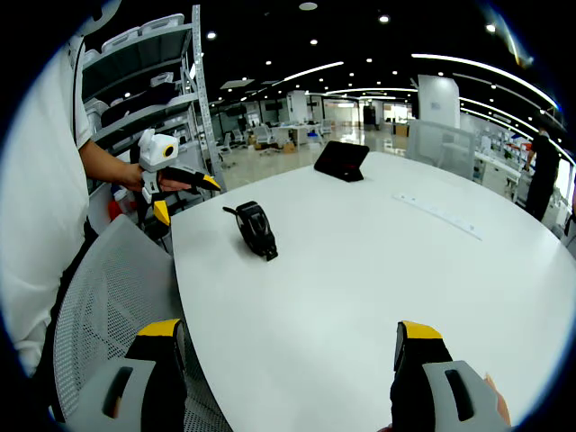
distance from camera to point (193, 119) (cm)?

It's 123.6 cm away.

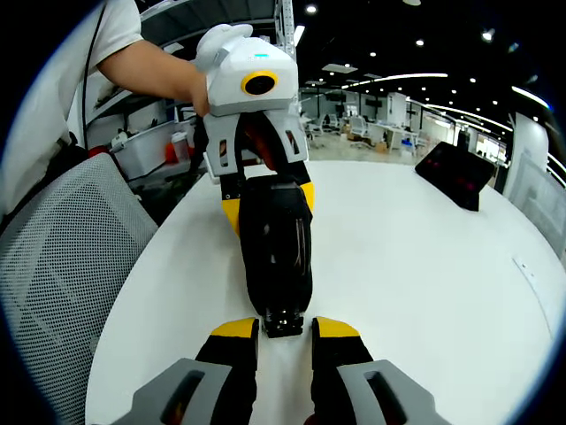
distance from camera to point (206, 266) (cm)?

It's 18.1 cm away.

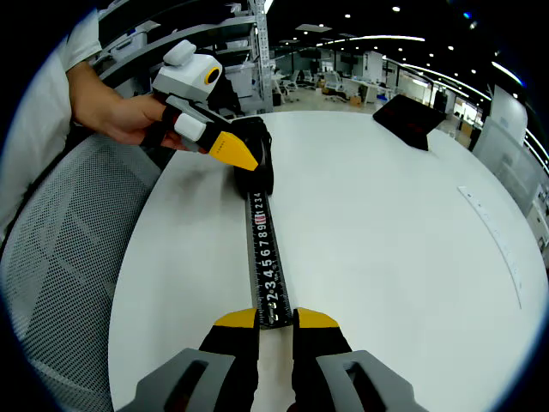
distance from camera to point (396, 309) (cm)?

It's 11.3 cm away.

